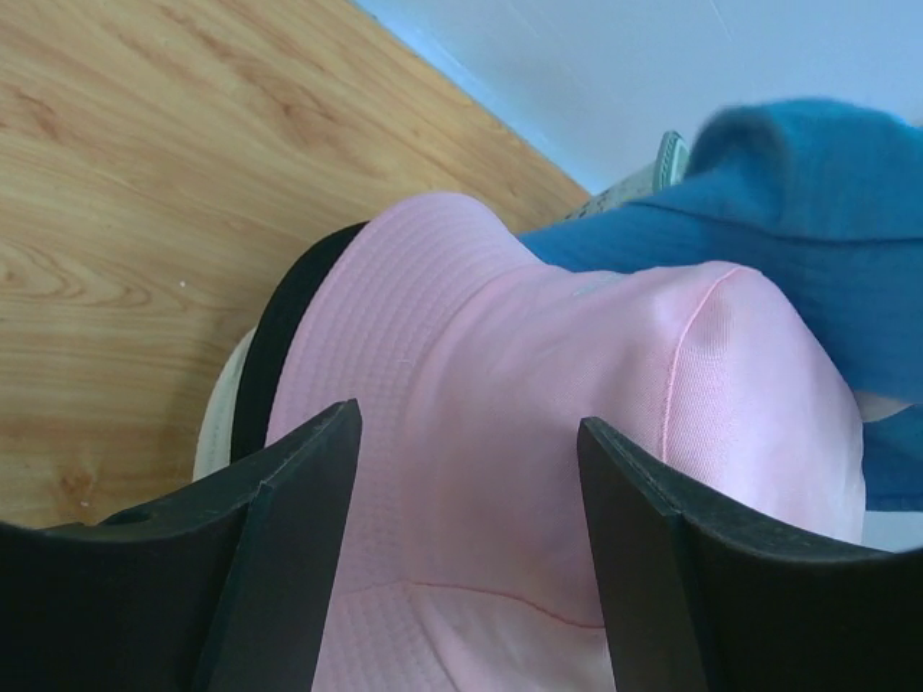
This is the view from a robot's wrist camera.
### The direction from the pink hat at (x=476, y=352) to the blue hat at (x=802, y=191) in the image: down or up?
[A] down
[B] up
B

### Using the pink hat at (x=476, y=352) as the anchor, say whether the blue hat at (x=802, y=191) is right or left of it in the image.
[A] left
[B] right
B

